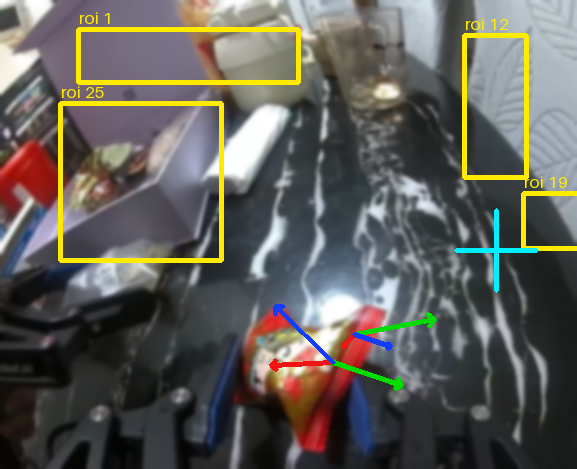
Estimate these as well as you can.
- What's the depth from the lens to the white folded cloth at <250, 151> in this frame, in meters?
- About 0.240 metres.
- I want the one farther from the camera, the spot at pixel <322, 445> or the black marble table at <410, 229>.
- The black marble table at <410, 229>.
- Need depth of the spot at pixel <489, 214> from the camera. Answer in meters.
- About 0.147 metres.
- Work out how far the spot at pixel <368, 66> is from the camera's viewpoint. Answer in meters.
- About 0.234 metres.
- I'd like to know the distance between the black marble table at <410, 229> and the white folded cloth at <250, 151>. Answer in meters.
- About 0.151 metres.
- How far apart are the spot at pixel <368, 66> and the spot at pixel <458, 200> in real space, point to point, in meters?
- About 0.163 metres.
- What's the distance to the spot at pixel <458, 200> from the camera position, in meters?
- About 0.161 metres.
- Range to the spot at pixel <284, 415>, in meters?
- About 0.109 metres.
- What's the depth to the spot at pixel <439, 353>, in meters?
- About 0.106 metres.
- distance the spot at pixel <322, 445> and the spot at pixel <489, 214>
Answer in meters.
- About 0.162 metres.
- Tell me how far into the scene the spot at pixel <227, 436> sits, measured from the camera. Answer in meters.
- About 0.107 metres.
